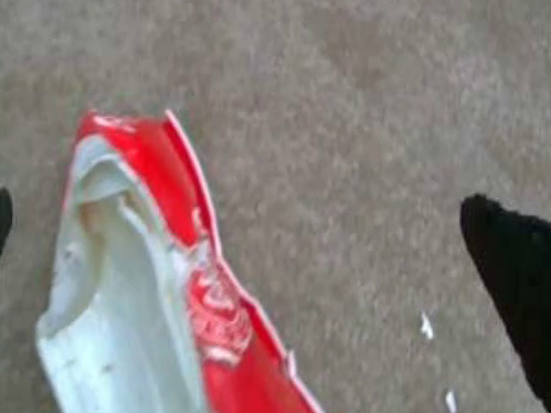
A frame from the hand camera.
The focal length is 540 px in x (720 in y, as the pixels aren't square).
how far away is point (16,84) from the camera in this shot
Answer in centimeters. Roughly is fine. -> I'd estimate 25 cm.
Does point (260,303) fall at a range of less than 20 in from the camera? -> Yes
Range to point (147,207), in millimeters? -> Depth: 148 mm.
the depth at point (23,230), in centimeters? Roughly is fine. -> The depth is 22 cm.
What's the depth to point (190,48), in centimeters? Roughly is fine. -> Looks like 31 cm.
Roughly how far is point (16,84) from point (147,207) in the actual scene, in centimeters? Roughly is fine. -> Best guess: 15 cm.
